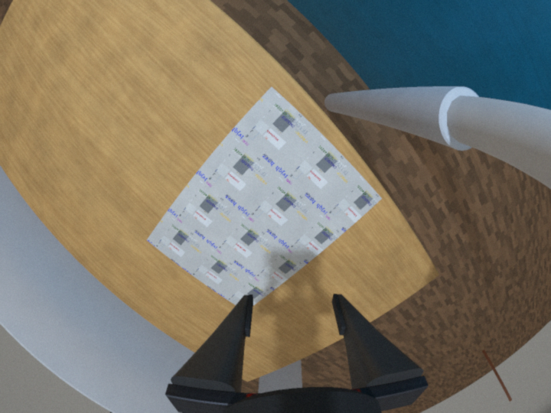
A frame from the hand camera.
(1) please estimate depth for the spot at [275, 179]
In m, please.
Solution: about 0.334 meters
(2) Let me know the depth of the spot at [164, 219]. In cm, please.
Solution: about 36.2 centimeters
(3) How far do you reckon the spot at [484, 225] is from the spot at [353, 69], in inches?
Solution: about 54.6 inches
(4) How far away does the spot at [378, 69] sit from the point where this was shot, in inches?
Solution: about 32.9 inches
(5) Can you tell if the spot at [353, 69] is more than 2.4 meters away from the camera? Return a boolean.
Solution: false
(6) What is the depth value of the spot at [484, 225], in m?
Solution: about 1.393 meters
